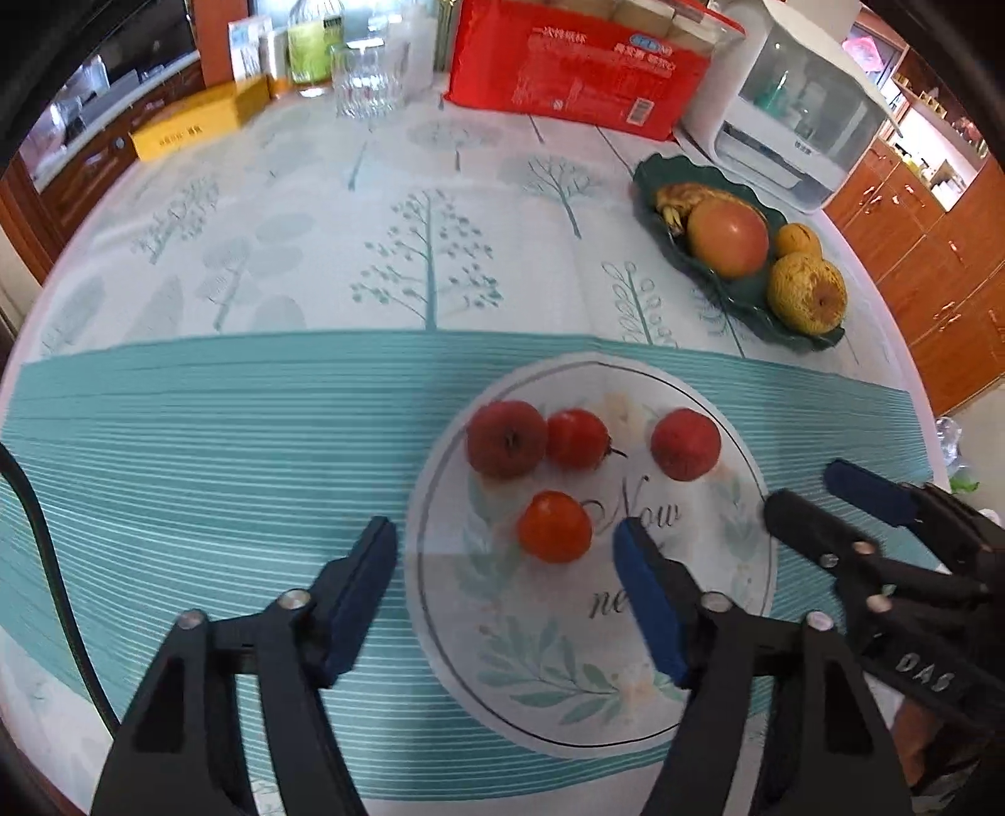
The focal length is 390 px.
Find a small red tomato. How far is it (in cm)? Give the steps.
Location: (577, 434)
Opposite edges: (578, 408), (578, 469)
Apparent size = 469 - 408 = 61 px
Actual size ≈ 2.6 cm
Depth = focal length · actual size / apparent size = 390 · 2.6 / 61 = 16.6 cm
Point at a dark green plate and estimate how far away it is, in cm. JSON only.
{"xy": [661, 168], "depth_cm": 27.5}
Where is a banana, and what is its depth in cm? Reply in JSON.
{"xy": [675, 199], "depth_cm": 23.3}
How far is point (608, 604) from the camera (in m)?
0.151
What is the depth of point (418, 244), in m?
0.213
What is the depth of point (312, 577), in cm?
13.6
